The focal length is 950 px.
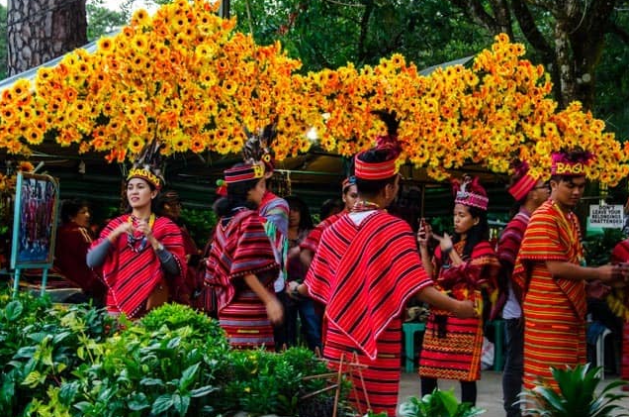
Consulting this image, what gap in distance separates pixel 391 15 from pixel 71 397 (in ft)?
34.6

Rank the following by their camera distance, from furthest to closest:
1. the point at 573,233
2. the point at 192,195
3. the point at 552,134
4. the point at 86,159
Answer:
the point at 192,195 > the point at 86,159 > the point at 552,134 > the point at 573,233

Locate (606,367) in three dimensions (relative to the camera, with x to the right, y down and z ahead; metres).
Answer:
(3.24, 1.77, 10.53)

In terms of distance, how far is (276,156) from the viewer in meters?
8.04

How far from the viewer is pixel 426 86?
8.16m

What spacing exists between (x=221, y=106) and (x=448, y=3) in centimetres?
925

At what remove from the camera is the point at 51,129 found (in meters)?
7.59

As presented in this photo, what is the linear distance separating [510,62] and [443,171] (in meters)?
1.17

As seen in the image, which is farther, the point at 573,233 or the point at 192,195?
the point at 192,195

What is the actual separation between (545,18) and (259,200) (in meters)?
15.6

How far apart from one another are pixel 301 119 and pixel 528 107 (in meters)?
1.92

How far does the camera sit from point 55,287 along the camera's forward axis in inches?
373

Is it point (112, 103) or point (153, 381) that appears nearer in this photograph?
point (153, 381)

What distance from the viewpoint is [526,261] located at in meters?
6.11

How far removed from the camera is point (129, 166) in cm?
894

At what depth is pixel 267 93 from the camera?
7683 millimetres

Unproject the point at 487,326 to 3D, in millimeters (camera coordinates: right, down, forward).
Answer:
(1961, 1337, 10797)

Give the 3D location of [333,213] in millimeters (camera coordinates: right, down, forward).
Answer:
(194, 50, 9577)

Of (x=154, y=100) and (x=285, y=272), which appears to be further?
(x=285, y=272)

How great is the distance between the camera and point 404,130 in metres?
8.09

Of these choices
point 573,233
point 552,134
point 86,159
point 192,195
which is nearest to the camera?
point 573,233

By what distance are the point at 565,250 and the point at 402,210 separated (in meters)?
4.14

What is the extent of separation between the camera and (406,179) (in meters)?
11.4
